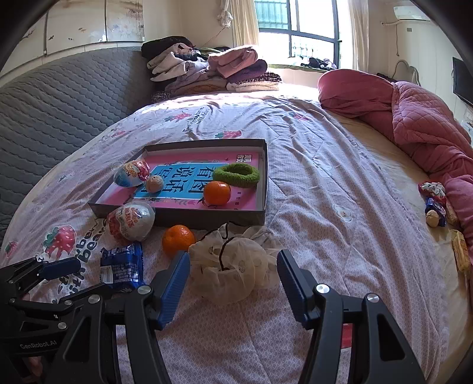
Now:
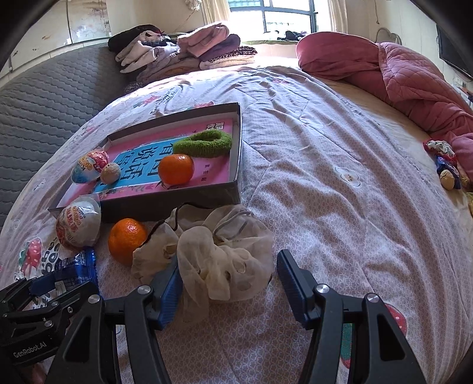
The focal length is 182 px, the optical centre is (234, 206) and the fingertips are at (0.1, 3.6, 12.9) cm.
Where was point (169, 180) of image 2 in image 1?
[211, 201]
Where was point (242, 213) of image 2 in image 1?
[265, 232]
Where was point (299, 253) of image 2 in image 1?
[300, 262]
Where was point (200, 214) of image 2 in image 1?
[238, 229]
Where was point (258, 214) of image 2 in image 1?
[275, 234]
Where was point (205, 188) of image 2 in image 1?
[242, 212]
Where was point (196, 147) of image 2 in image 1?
[234, 179]
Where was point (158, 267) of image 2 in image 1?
[208, 262]
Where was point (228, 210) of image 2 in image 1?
[257, 229]
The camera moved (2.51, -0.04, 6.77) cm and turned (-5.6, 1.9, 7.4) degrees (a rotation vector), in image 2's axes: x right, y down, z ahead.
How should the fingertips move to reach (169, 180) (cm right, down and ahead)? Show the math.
Match in image 1: (211, 201)
Lens distortion: too large to triangulate
Depth ≈ 17.5 cm
Right of the camera ≈ -6.6 cm
Down from the camera ≈ -2.7 cm
Offset = (right, down, depth) - fingertips = (-6.6, -2.7, 17.5) - (0.1, 3.6, 12.9) = (-6.7, -6.3, 4.6) cm
Between the fingers? no
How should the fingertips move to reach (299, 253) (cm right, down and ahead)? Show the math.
Match in image 1: (300, 262)
Lens distortion: too large to triangulate
Depth ≈ 12.6 cm
Right of the camera ≈ 4.8 cm
Down from the camera ≈ 3.5 cm
Offset = (right, down, depth) - fingertips = (4.8, 3.5, 12.6) - (0.1, 3.6, 12.9) = (4.7, -0.1, -0.3) cm
Between the fingers? maybe
